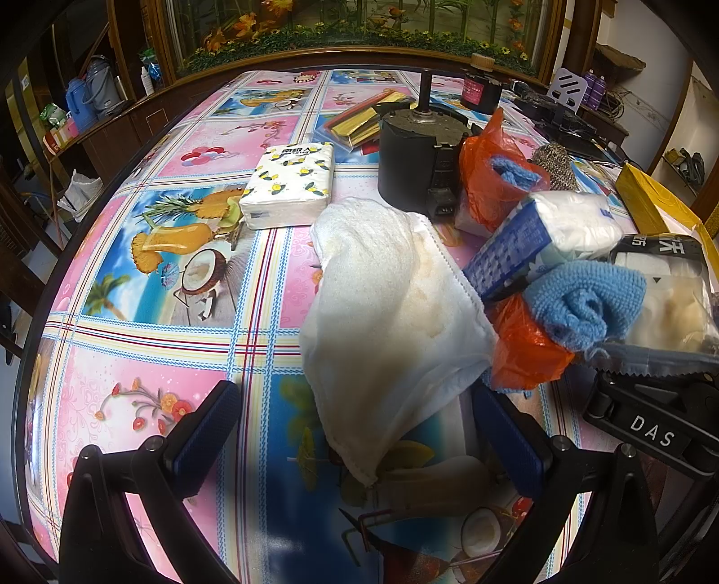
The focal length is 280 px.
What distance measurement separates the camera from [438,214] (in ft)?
0.531

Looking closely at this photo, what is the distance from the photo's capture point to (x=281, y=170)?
0.156 metres

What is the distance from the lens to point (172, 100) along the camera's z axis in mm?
801

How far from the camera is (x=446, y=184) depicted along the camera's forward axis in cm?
15.0

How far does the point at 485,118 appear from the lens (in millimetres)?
288

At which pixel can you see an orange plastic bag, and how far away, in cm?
(494,174), 10.2 cm

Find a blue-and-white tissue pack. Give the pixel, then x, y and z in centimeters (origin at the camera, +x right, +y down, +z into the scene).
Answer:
(552,238), at (5.9, -1.9, 6.7)

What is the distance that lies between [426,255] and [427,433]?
0.252 feet

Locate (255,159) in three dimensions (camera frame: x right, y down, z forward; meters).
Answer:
(-0.091, -0.127, 0.209)

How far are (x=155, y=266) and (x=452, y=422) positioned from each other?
19.2 centimetres

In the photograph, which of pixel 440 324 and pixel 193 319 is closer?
pixel 440 324

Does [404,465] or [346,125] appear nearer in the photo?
[404,465]

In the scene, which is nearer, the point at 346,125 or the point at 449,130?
the point at 449,130

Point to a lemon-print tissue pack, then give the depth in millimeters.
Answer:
(288,184), 148 millimeters

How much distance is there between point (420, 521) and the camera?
0.084 meters

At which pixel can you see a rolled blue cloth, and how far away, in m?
(584,306), 0.062 m

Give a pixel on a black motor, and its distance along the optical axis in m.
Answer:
(417,157), 0.132 m

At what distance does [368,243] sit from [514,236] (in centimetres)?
6.1

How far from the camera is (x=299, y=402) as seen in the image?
4.36 inches

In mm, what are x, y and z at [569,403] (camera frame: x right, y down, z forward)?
(110, 52, 106)

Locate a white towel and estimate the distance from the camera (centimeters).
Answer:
[386, 315], 10.9 centimeters

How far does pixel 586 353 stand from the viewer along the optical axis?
0.218 feet
